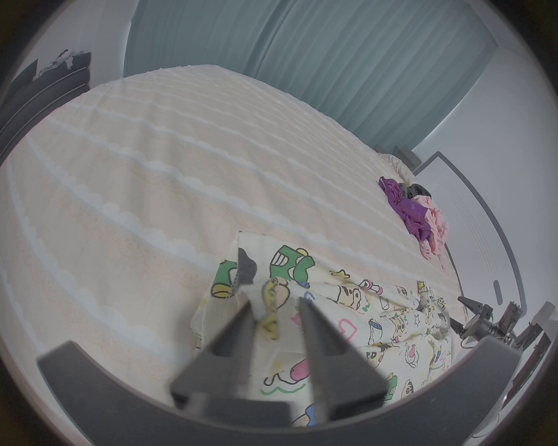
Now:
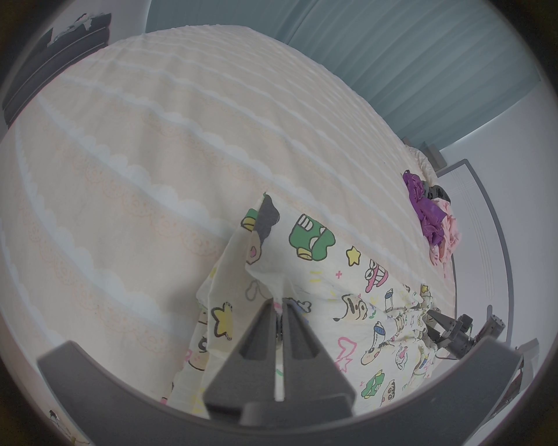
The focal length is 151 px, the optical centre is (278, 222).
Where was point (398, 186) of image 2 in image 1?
[375, 194]
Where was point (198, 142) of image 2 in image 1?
[180, 186]
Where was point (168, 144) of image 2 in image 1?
[153, 191]
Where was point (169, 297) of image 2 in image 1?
[168, 328]
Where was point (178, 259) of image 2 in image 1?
[172, 293]
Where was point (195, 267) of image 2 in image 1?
[188, 298]
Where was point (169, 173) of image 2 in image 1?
[157, 217]
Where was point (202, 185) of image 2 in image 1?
[186, 225]
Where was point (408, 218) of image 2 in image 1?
[391, 221]
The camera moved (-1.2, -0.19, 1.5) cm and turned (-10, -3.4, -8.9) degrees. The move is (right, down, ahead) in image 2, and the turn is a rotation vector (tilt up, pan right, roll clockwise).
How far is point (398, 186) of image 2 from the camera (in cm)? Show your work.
Same point in image 1: (375, 194)
Lens distortion: too large to triangulate
Depth ≈ 36.3 cm
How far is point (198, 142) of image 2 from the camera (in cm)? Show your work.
Same point in image 1: (180, 186)
Lens distortion: too large to triangulate
Depth ≈ 12.7 cm
